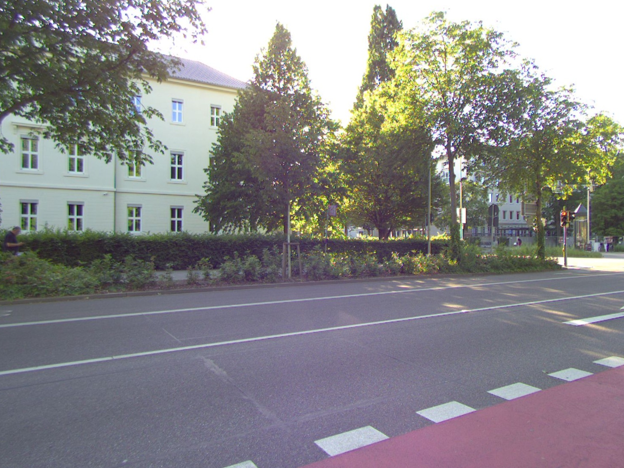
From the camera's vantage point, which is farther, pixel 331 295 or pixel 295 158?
pixel 295 158

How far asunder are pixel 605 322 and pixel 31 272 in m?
12.8

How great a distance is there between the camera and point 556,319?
7363 mm

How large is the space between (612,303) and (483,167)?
1694 cm

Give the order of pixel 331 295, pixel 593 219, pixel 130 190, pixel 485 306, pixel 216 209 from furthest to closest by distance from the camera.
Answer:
pixel 593 219 > pixel 130 190 > pixel 216 209 > pixel 331 295 > pixel 485 306

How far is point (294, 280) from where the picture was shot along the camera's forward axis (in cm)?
1394

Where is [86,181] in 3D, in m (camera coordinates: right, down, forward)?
(-15.68, -3.53, 29.21)

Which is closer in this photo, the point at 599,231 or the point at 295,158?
the point at 295,158

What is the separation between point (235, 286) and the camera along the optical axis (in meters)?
12.4

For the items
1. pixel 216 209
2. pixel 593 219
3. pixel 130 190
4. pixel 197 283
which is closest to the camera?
pixel 197 283

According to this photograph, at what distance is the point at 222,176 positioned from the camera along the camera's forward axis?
77.6ft

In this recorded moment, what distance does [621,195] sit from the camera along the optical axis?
2090 inches

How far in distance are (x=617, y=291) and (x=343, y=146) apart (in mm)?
15543

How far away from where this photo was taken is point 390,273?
16.1m

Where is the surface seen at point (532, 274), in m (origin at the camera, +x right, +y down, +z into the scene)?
(8.49, 1.52, 16.09)

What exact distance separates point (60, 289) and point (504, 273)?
15.7m

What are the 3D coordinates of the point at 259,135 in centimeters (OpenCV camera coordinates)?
(-171, -313, 1380)

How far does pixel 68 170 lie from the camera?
2862cm

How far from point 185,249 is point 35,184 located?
16.3 meters

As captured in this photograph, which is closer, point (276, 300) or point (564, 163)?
point (276, 300)

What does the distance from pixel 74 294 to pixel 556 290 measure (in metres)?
12.5

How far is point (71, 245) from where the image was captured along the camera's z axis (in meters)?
16.1

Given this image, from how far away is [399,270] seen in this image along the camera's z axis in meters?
17.2
